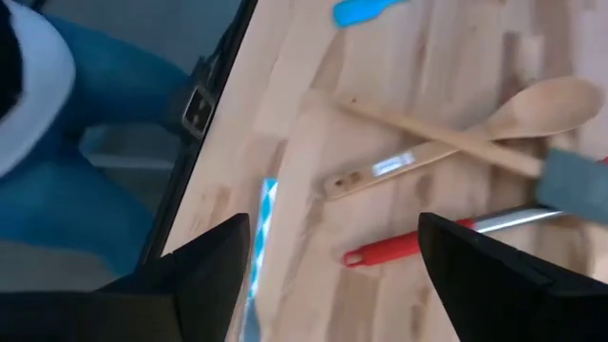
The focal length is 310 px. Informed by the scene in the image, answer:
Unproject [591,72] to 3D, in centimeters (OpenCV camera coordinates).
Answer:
(32.4, -11.5, 35.3)

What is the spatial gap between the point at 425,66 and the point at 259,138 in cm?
21.6

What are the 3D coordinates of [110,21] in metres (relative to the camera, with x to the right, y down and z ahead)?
(-1.027, -0.772, 1.562)

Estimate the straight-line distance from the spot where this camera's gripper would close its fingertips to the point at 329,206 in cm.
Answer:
22.0

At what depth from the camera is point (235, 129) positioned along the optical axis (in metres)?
0.362

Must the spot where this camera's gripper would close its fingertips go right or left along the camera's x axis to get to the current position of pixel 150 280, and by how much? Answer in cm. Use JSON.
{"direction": "left", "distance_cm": 4.2}

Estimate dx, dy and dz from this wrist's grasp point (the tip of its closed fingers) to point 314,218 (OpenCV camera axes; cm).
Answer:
(-0.6, 3.0, 21.7)

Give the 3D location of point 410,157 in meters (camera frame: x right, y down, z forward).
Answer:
(0.105, -0.016, 0.324)

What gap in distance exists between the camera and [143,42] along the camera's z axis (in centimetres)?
150.8

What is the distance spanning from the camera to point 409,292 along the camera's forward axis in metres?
0.299

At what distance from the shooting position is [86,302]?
0.037 metres

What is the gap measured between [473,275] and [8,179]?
22.72 inches

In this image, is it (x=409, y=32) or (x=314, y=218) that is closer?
(x=314, y=218)

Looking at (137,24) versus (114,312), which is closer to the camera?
(114,312)

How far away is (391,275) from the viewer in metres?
0.304

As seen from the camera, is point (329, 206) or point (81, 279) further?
point (81, 279)

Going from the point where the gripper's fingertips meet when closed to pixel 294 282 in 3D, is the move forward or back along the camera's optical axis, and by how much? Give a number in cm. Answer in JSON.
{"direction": "forward", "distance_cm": 20.0}

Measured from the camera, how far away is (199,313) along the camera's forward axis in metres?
0.067

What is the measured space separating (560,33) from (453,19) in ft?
0.415

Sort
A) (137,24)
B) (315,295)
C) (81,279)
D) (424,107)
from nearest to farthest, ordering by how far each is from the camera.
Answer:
(315,295), (424,107), (81,279), (137,24)

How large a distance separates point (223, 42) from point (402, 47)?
228 mm

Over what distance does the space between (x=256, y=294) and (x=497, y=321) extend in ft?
0.892

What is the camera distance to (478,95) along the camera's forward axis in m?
0.354

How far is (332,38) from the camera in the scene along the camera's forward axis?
1.280ft

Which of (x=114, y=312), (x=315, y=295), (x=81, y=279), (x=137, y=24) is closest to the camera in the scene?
(x=114, y=312)

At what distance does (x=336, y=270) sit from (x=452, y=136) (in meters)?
0.182

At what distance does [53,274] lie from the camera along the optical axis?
3.881ft
